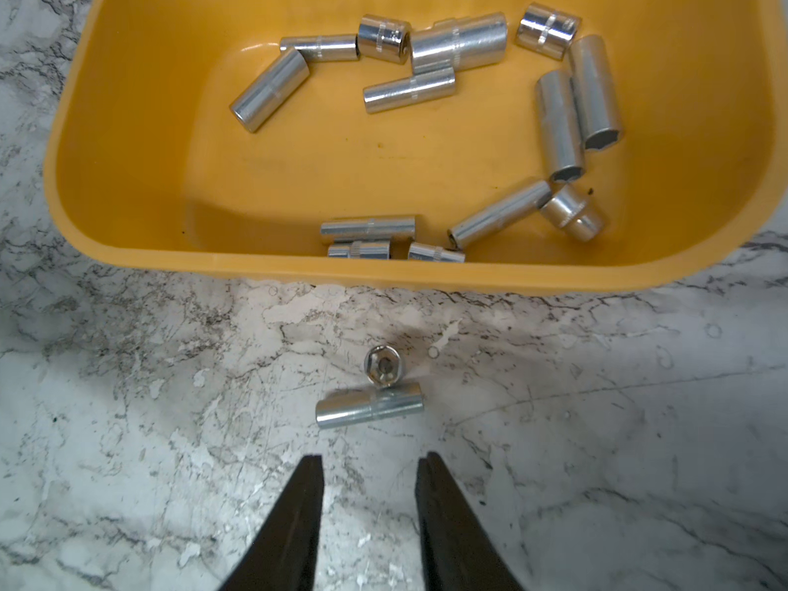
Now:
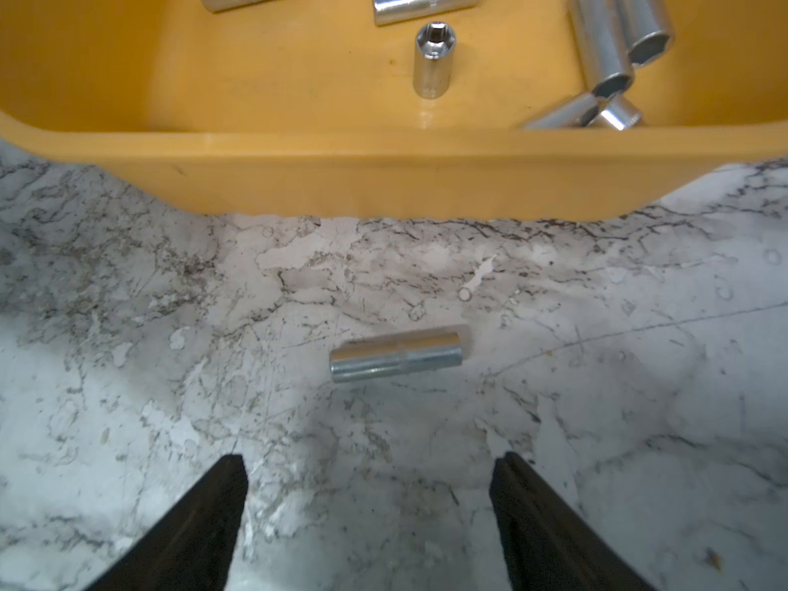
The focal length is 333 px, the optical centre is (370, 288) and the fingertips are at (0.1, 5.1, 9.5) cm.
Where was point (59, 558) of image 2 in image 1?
[106, 550]
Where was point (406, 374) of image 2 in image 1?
[380, 420]
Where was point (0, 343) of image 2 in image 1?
[67, 374]
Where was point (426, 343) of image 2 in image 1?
[394, 398]
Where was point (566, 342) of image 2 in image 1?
[518, 400]
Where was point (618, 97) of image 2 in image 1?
[569, 186]
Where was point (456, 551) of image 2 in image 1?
[414, 573]
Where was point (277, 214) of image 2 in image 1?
[279, 280]
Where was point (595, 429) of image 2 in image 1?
[539, 479]
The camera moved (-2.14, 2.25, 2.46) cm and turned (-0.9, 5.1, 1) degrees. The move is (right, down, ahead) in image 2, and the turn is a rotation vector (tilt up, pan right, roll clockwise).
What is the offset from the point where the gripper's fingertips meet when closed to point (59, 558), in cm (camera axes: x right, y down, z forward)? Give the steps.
Same point in image 1: (106, 550)
Lens distortion: small
Corrected for the turn = (106, 550) rotated by (0.9, -5.1, -1) degrees = (63, 567)
Shift in y = 567 - 558 = 9 px, too small to triangulate
Depth by eye ~ 12.5 cm
Right of the camera ~ -11.7 cm
Down from the camera ~ 9.5 cm
From the fingertips = (right, down, depth) - fingertips = (-11.7, 9.5, 12.5) - (0.1, 5.1, 9.5) = (-11.8, 4.4, 3.0) cm
Between the fingers? no
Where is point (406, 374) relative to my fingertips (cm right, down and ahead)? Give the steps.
Same point in image 1: (380, 420)
Lens distortion: small
Corrected for the turn = (380, 420) rotated by (0.9, -5.1, -1) degrees = (353, 414)
Shift in x = 353 - 406 = -53 px
Pixels from centre = 353 - 370 = -17 px
Depth = (focal length * move right - pixels from centre * move ahead) / shift = (333 * (-2.14) - (-17) * 2.46) / (-53) = (-712.62 - (-41.82)) / (-53) = -670.8 / (-53) = 12.7 cm
Right of the camera ~ 1.4 cm
Down from the camera ~ 3.0 cm
From the fingertips = (right, down, depth) - fingertips = (1.4, 3.0, 12.7) - (0.1, 5.1, 9.5) = (1.3, -2.1, 3.2) cm
Between the fingers? no
